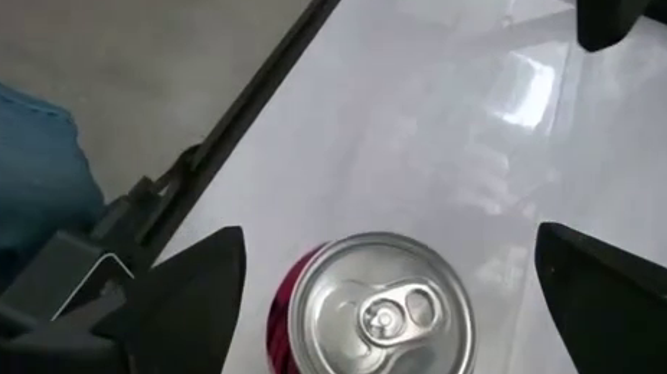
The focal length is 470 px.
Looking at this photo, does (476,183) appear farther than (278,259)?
Yes

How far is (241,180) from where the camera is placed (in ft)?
0.961

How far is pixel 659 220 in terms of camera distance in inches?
12.19

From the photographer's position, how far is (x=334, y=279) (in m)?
0.134

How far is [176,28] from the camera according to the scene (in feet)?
4.974

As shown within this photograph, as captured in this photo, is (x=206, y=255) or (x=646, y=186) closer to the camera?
(x=206, y=255)

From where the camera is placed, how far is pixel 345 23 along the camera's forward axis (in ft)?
1.221

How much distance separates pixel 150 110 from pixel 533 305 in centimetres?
127.9

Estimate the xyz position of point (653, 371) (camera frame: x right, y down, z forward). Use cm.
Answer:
(4.9, 2.8, 7.1)

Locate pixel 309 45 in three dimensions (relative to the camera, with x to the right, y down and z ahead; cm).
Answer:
(-1.8, -10.8, 35.5)

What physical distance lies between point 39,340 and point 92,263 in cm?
15.3

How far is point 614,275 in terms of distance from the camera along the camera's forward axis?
0.078 metres

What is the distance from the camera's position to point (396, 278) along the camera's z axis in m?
0.139

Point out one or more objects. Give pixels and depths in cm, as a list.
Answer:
- upright red cola can [379, 328]: 13.2 cm

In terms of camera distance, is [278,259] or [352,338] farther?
[278,259]

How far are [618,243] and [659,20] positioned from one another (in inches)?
9.90

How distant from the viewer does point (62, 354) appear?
5.4cm

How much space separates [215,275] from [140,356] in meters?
0.025
